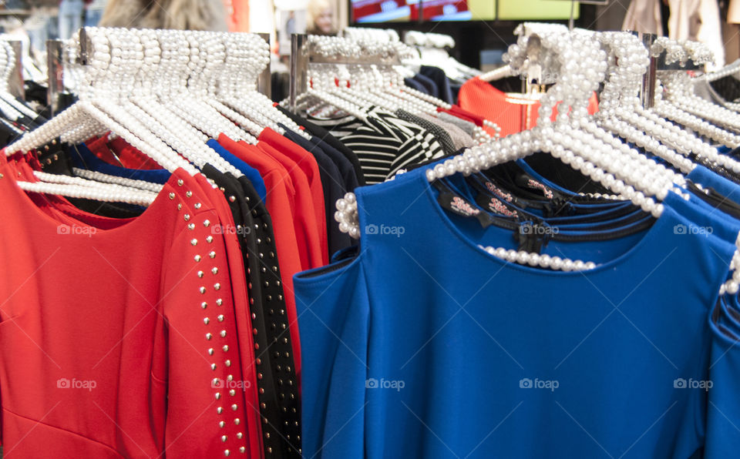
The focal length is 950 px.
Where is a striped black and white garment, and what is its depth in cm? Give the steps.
Position in the image: (390, 145)
Edges: (341, 142), (441, 145)
Span in pixels = √((441 − 341)² + (145 − 142)²) = 100 px
True span ≈ 20.0 cm
Distance from the camera = focal length × true span / span in pixels = 950 × 20.0 / 100 = 190.0 cm
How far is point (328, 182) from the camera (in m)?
1.733
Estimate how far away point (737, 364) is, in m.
1.212
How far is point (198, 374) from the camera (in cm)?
148.2
